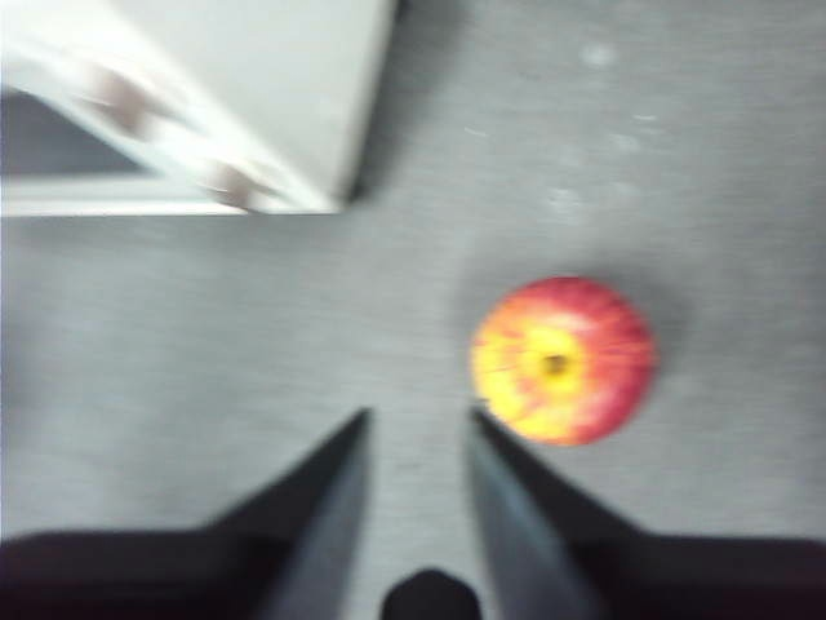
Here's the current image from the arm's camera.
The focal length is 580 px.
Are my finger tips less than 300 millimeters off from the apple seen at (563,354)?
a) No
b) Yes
b
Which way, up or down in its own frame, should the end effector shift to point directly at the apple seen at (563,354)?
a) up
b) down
b
